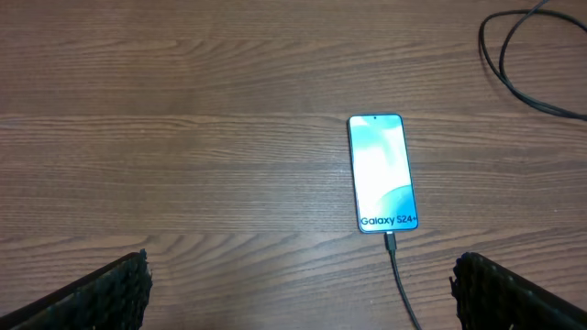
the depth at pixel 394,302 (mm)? 353
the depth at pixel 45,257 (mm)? 353
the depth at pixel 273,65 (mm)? 436
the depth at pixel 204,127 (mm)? 405
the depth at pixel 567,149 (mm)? 415
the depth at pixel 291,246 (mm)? 367
